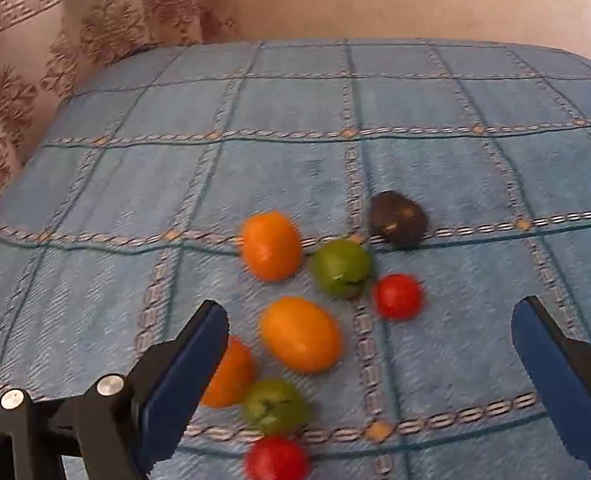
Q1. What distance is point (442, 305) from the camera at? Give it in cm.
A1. 22.0 centimeters

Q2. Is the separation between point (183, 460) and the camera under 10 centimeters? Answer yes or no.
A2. no

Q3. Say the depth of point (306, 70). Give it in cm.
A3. 44.5 centimeters

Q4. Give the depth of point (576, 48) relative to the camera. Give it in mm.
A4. 983 millimeters

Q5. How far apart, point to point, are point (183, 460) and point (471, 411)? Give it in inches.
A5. 5.8 inches

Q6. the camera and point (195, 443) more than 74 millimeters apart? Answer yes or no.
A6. yes

